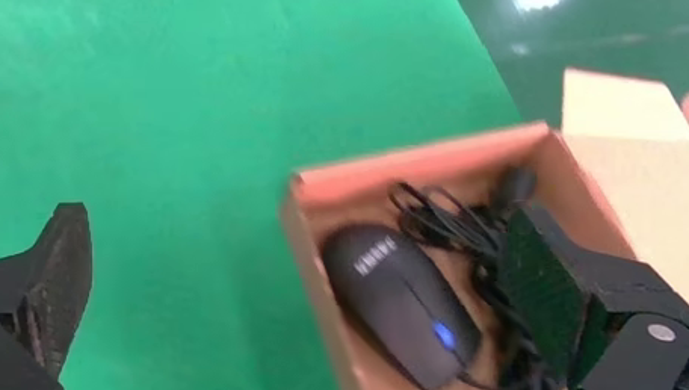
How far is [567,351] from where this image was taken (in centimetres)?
12.6

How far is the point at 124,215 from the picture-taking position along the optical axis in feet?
1.269

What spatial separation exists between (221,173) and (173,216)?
4.5 centimetres

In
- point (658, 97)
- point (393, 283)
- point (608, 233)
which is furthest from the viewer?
point (658, 97)

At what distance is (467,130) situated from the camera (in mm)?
492

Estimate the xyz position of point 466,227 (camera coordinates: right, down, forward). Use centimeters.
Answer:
(7.5, 2.0, 43.0)

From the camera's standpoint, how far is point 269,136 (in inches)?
17.50

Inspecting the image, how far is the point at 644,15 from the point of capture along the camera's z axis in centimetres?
61.3

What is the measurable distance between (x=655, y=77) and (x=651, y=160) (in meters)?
0.100

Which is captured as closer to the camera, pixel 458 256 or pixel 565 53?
pixel 458 256

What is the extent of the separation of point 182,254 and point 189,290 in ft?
0.077

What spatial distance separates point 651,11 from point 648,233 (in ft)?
0.812

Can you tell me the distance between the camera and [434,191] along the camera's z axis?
1.470 ft

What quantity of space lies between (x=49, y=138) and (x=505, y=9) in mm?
383

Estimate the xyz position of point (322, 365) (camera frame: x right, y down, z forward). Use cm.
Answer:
(-1.3, 9.6, 37.3)

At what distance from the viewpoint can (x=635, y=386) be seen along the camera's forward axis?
0.095 metres

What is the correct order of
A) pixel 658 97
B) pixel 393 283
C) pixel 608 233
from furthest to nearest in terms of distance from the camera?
pixel 658 97
pixel 608 233
pixel 393 283

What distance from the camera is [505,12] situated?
571mm

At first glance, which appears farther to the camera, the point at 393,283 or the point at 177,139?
the point at 177,139

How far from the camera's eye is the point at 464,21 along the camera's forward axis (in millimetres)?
553

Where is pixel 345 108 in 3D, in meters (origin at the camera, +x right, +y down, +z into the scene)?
(-0.001, -0.062, 0.474)

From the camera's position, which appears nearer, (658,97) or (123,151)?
(123,151)

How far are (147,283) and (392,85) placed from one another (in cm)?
23.5
